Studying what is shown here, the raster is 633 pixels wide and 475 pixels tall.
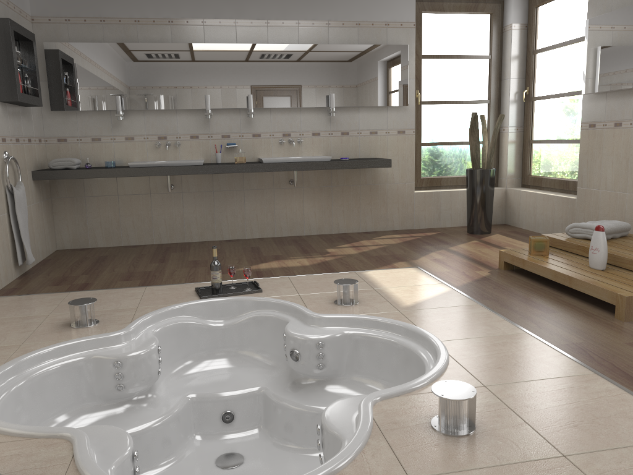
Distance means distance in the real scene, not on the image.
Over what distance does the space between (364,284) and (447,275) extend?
64cm

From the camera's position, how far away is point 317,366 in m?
2.93

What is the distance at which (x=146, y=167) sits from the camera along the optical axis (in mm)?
4839

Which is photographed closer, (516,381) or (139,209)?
(516,381)

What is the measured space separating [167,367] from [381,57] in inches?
148

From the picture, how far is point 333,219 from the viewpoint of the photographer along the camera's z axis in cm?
576

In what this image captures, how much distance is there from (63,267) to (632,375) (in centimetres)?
407

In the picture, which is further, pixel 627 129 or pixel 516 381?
pixel 627 129

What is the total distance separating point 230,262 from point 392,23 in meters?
2.97

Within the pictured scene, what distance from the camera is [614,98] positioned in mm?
4396

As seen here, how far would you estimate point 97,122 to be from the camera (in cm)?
516

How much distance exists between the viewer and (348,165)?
17.0ft

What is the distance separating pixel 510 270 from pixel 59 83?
4204mm

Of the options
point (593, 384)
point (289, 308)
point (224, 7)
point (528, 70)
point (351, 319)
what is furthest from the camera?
point (528, 70)

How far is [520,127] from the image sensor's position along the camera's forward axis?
236 inches

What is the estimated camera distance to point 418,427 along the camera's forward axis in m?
1.87

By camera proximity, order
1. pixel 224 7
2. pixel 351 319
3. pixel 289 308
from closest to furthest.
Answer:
pixel 351 319
pixel 289 308
pixel 224 7

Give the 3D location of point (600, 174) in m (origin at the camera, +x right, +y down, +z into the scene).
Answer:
(2.38, -0.53, 4.60)

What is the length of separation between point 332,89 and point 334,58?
30cm

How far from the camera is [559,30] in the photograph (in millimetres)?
5310

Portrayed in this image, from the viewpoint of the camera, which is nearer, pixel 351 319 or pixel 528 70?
pixel 351 319

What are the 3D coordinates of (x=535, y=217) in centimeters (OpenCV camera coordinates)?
(222, -20, 557)

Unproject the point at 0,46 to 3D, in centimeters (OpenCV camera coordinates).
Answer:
(-229, -139, 397)
